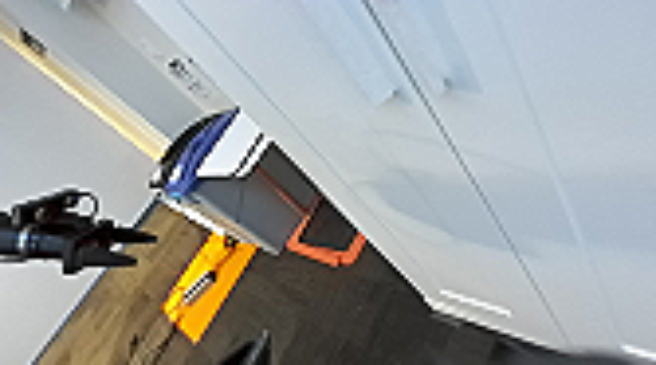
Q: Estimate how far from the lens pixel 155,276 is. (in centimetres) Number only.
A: 247.7
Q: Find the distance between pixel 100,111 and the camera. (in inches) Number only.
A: 81.5
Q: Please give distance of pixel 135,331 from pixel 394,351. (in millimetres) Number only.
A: 1823
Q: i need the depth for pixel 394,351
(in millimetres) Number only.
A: 1145
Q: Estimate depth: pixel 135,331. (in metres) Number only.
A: 2.156
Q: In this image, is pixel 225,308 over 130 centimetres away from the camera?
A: Yes
